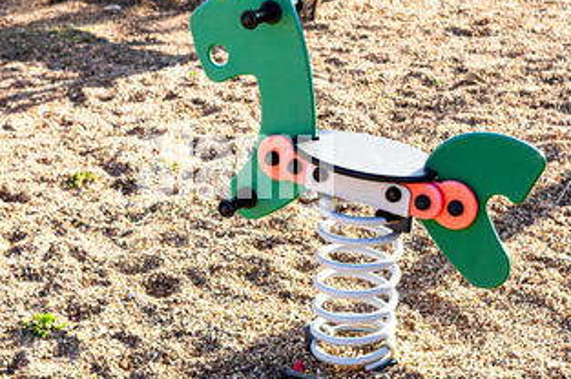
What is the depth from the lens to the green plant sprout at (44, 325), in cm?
338.7
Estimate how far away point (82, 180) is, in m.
4.383
